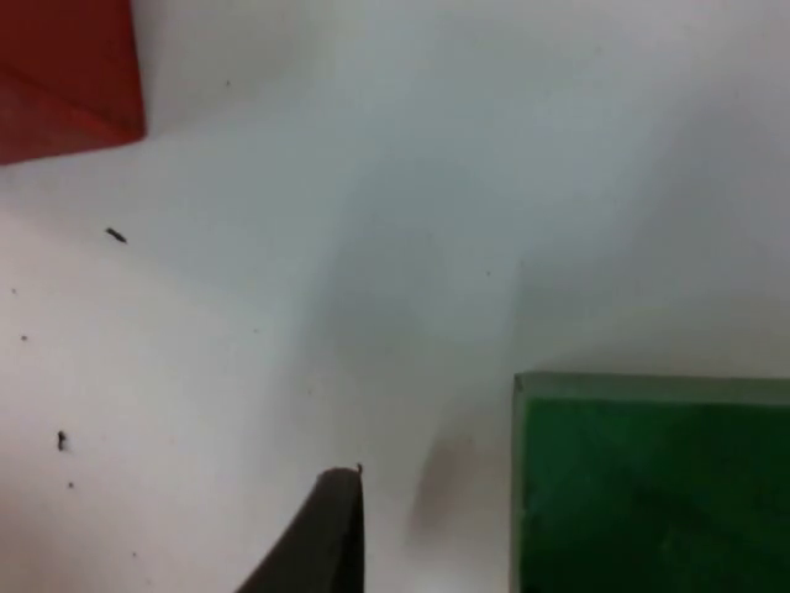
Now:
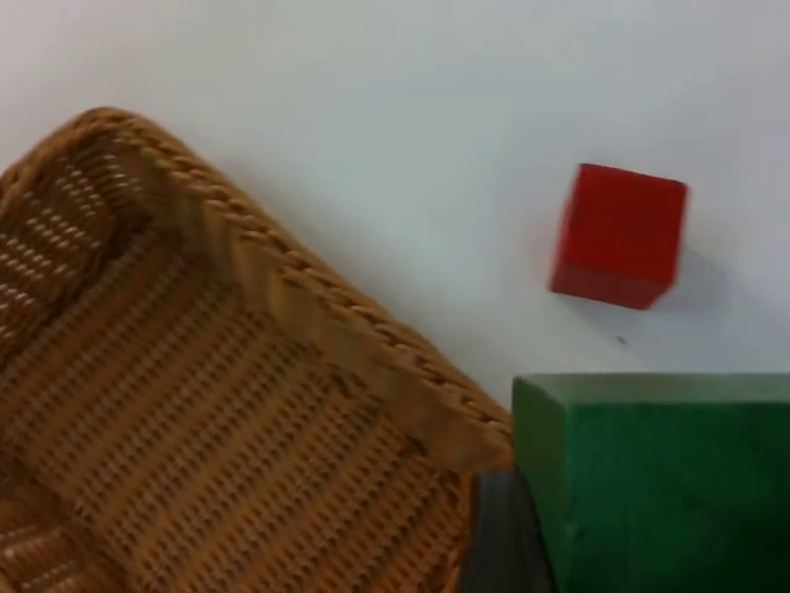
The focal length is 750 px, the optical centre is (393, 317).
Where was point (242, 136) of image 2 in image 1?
out of view
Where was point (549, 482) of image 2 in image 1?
on the gripper
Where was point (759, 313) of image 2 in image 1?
[412, 51]
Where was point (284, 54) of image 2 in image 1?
out of view
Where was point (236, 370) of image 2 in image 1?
out of view
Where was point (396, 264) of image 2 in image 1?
out of view
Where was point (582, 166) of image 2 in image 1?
out of view
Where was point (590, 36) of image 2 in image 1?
out of view
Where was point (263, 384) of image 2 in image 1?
out of view
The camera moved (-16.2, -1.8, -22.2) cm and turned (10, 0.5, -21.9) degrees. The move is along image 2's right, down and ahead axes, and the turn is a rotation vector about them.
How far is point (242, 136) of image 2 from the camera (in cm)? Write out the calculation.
Match in image 1: out of view, so can't triangulate
Estimated depth: about 41.1 cm
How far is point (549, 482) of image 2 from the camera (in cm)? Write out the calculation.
Match in image 1: it moves with the camera, so can't triangulate
Estimated depth: about 9.5 cm
